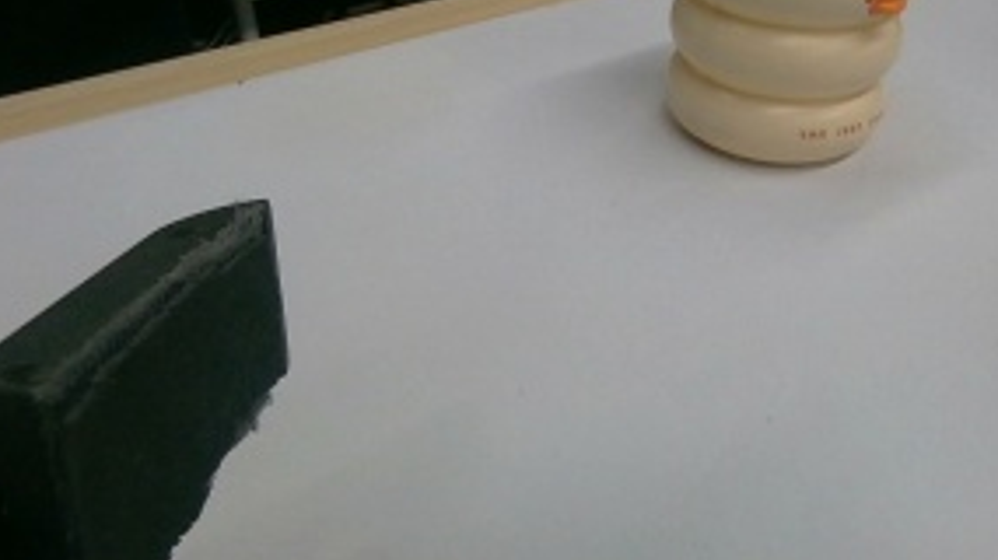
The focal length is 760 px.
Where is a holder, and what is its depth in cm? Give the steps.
Position in the image: (793, 26)
Edge pixels: (670, 17), (896, 40)
Span in the image = √((896 - 670)² + (40 - 17)²) = 227 px
Actual span ≈ 9.6 cm
Distance from the camera = focal length · actual span / span in the image = 760 · 9.6 / 227 = 32.1 cm
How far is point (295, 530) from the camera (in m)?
0.192
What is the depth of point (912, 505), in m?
0.205
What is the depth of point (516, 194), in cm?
32.0
